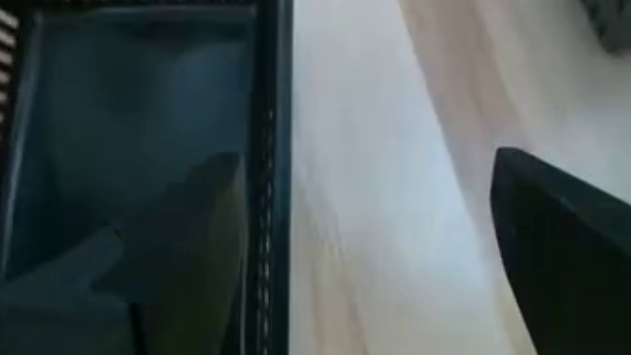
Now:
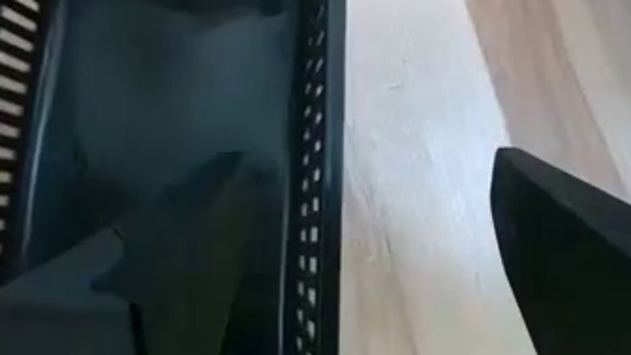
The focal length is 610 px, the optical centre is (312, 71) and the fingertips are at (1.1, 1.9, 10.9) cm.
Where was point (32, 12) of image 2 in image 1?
[9, 47]
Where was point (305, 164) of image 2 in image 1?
[261, 180]
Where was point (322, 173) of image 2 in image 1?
[273, 189]
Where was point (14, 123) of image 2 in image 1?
out of view
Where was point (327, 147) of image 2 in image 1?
[277, 165]
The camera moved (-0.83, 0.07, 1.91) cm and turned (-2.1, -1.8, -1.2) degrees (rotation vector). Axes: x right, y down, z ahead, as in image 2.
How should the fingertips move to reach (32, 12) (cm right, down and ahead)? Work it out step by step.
In image 1: (9, 47)
Lens distortion: small
Corrected for the turn = (9, 47) rotated by (2.1, 1.8, 1.2) degrees = (33, 19)
Parallax in y = 19 - 12 = 7 px, too small to triangulate
Depth by eye: about 19.5 cm
Right of the camera = (x - centre x) * depth / focal length = (32 - 312) * 19.5 / 610 = -9.0 cm
Down from the camera = (y - centre y) * depth / focal length = (12 - 71) * 19.5 / 610 = -1.9 cm
Offset = (right, down, depth) - fingertips = (-9.0, -1.9, 19.5) - (1.1, 1.9, 10.9) = (-10.1, -3.8, 8.6) cm
Between the fingers? no
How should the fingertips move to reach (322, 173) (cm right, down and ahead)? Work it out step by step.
In image 1: (273, 189)
Lens distortion: small
Corrected for the turn = (273, 189) rotated by (2.1, 1.8, 1.2) degrees = (290, 165)
Parallax in x = 290 - 322 = -32 px
Pixels from centre = 290 - 312 = -22 px
Depth = (focal length * move right - pixels from centre * move ahead) / parallax = (610 * (-0.83) - (-22) * 1.91) / (-32) = (-506.3 - (-42.02)) / (-32) = -464.28 / (-32) = 14.5 cm
Right of the camera = (x - centre x) * depth / focal length = (322 - 312) * 14.5 / 610 = 0.2 cm
Down from the camera = (y - centre y) * depth / focal length = (173 - 71) * 14.5 / 610 = 2.4 cm
Offset = (right, down, depth) - fingertips = (0.2, 2.4, 14.5) - (1.1, 1.9, 10.9) = (-0.9, 0.5, 3.6) cm
Between the fingers? no
